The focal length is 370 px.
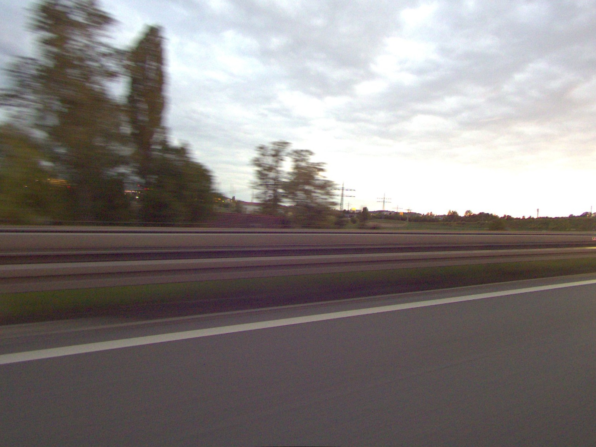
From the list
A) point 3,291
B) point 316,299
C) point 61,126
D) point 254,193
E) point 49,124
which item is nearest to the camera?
point 3,291

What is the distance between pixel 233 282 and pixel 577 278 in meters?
9.68

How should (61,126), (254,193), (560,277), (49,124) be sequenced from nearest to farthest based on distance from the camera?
1. (560,277)
2. (61,126)
3. (49,124)
4. (254,193)

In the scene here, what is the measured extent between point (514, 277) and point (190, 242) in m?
8.57

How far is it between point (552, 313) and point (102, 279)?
7.27m

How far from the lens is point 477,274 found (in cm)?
990

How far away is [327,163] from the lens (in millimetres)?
54880

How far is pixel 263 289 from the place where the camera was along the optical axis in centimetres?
701

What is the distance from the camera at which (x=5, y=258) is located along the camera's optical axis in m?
6.83

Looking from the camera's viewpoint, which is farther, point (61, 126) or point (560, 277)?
point (61, 126)

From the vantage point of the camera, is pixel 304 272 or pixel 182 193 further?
pixel 182 193

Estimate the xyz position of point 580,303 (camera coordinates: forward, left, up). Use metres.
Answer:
(7.05, -5.49, -1.49)

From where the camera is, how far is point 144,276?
5441 millimetres

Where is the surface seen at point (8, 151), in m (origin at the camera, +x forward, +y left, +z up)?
(39.51, 30.90, 7.41)

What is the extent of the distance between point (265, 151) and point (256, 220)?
20.7m

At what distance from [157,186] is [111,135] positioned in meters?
15.2

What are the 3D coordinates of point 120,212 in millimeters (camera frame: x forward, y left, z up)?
(67006, 32177, 2007)

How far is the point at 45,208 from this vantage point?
40081 millimetres

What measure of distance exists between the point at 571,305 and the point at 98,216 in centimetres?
6250

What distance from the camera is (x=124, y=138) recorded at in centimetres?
6114

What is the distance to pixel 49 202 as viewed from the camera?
40.9 meters

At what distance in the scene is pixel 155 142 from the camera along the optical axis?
184 feet

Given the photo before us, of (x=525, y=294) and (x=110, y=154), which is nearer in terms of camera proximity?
(x=525, y=294)
